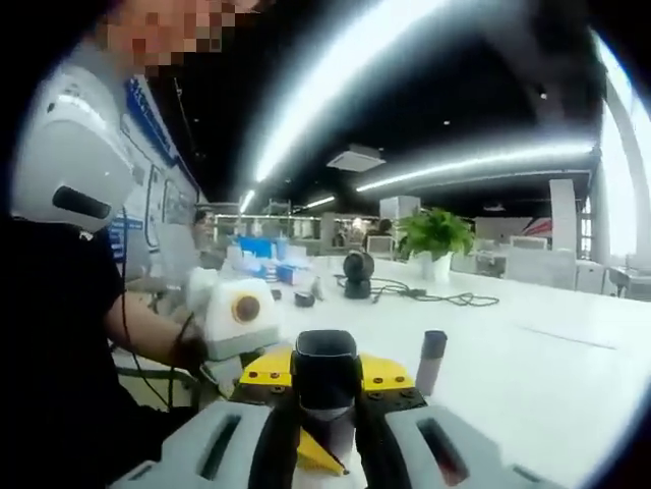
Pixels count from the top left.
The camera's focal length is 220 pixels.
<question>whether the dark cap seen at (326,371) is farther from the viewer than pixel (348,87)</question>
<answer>no</answer>
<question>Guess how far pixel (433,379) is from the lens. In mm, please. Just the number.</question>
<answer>192</answer>
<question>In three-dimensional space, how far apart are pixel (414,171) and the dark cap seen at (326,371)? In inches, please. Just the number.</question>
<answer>173.9</answer>
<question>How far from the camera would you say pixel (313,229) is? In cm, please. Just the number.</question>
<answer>520.4</answer>
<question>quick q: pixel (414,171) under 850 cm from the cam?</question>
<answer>yes</answer>
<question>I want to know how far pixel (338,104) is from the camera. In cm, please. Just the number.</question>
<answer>222.6</answer>
